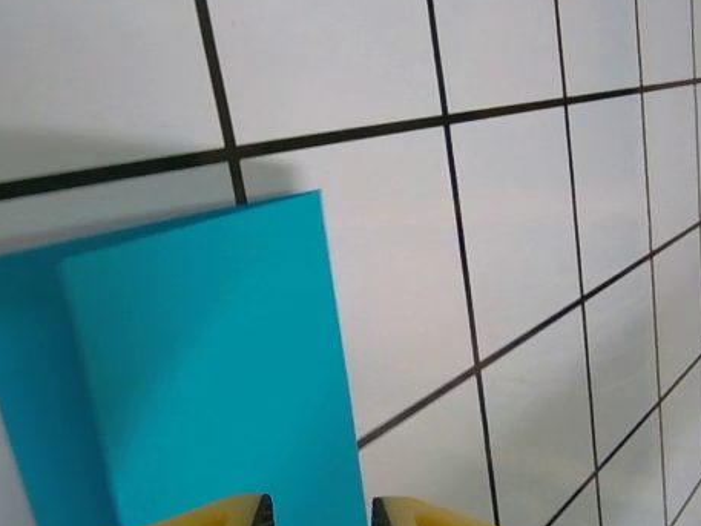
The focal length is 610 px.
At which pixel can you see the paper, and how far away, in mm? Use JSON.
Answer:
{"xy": [210, 361], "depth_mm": 130}

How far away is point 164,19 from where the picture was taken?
15.1 centimetres

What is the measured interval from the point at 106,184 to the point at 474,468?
188 mm

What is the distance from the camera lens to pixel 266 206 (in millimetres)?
149

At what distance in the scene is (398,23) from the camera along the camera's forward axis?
8.44 inches

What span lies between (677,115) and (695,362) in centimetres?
18.1

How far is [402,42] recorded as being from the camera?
0.22m

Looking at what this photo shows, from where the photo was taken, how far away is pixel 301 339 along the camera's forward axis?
0.511 ft

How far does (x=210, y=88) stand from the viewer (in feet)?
0.53

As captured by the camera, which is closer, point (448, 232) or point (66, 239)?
point (66, 239)

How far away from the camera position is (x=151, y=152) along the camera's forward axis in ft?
0.48

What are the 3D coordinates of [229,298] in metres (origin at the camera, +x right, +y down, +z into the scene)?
(-0.027, 0.008, 0.135)

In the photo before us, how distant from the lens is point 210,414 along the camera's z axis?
0.426 feet

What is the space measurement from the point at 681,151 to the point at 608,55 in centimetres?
12.9

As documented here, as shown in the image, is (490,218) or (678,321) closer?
(490,218)

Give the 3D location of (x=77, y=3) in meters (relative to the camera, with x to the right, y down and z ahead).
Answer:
(-0.061, -0.058, 0.135)

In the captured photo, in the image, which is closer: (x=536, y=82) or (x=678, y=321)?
(x=536, y=82)

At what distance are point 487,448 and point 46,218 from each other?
0.656 feet
